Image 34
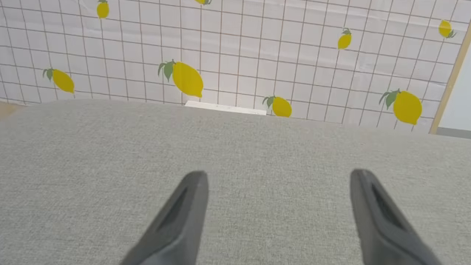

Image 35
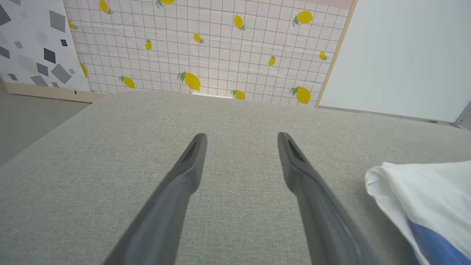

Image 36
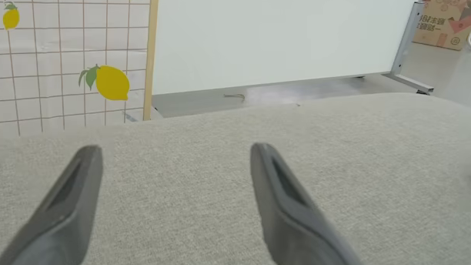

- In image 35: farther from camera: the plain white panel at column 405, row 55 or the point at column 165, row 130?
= plain white panel at column 405, row 55
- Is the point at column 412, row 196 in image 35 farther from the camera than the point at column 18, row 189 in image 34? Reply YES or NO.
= NO
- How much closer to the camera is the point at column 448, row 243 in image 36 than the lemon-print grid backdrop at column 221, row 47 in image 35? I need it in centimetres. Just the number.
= 54.7
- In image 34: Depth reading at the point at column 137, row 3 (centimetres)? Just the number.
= 88.1
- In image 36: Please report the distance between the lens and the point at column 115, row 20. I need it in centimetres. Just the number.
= 74.9
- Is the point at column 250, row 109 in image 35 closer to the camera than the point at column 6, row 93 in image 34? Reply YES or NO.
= YES
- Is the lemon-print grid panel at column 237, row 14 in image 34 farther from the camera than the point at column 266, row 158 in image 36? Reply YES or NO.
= YES
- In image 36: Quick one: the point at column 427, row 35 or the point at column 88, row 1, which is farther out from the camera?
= point at column 427, row 35
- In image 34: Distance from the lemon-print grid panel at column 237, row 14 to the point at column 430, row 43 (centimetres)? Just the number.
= 46.8
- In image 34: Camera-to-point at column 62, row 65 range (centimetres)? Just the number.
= 98.1
